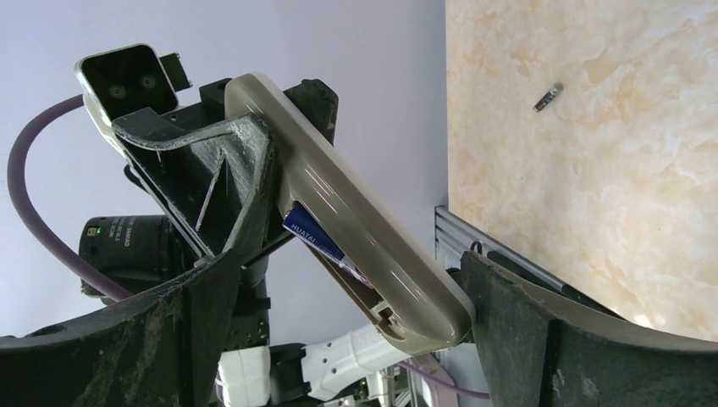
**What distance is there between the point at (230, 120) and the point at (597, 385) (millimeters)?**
about 124 millimeters

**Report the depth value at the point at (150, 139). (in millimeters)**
about 172 millimeters

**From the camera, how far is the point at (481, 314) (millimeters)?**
about 124 millimeters

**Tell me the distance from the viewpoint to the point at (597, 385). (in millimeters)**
about 65 millimeters

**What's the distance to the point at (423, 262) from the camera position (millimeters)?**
about 127 millimeters

